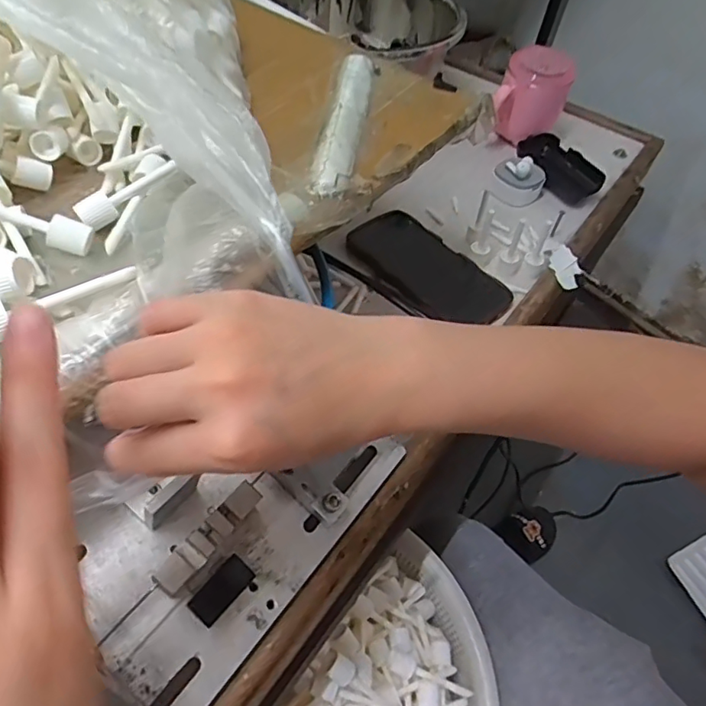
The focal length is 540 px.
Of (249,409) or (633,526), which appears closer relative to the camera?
(249,409)

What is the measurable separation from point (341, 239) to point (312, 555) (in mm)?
328

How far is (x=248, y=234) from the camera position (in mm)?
262

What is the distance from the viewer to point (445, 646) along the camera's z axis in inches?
19.60

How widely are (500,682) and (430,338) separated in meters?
0.387

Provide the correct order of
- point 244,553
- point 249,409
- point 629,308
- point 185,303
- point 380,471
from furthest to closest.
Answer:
point 629,308 > point 380,471 > point 244,553 > point 185,303 > point 249,409

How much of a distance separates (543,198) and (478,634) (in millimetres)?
484

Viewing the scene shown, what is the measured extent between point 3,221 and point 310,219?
170 millimetres

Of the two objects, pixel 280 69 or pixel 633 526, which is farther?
pixel 633 526

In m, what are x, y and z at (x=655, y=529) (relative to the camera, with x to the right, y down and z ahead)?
(0.607, 0.354, 1.088)

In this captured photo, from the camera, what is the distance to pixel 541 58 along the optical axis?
64.9cm

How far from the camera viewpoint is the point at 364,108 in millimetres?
405

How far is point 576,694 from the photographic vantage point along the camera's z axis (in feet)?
1.399

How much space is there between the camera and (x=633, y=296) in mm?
1478

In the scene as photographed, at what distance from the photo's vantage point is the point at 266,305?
0.709 ft

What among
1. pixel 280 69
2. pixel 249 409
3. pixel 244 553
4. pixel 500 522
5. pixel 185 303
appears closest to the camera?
pixel 249 409

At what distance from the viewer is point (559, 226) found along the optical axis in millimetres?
596

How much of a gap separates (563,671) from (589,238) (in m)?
0.429

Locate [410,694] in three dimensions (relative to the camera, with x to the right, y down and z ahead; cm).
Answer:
(5.0, 29.5, 46.8)

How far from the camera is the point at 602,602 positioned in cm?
113.5

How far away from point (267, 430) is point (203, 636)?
18.3 cm

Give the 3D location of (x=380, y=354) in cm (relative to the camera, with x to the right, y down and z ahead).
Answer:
(1.1, 0.1, 22.3)
